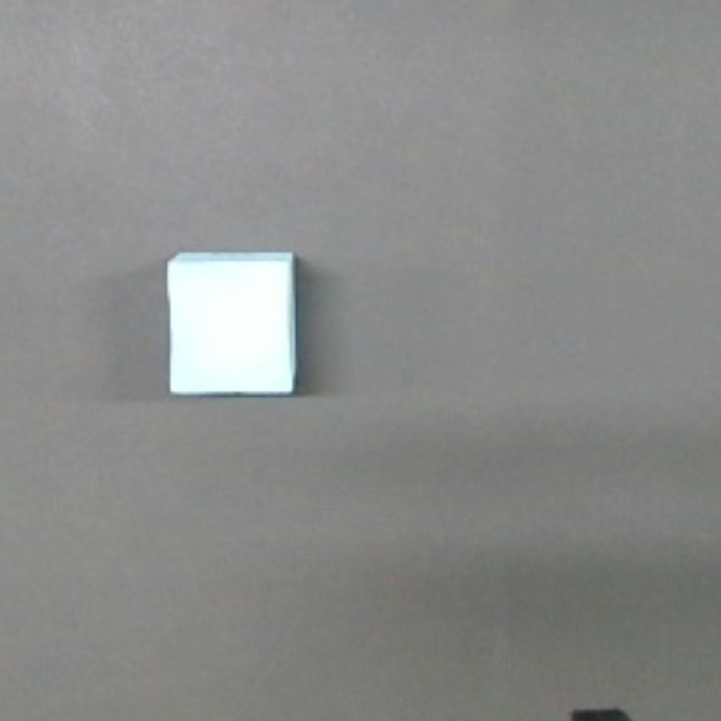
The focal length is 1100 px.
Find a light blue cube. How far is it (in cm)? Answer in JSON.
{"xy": [231, 299], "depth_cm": 52.8}
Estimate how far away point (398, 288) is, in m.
0.573
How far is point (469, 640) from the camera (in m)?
0.604
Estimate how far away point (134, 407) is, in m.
0.585
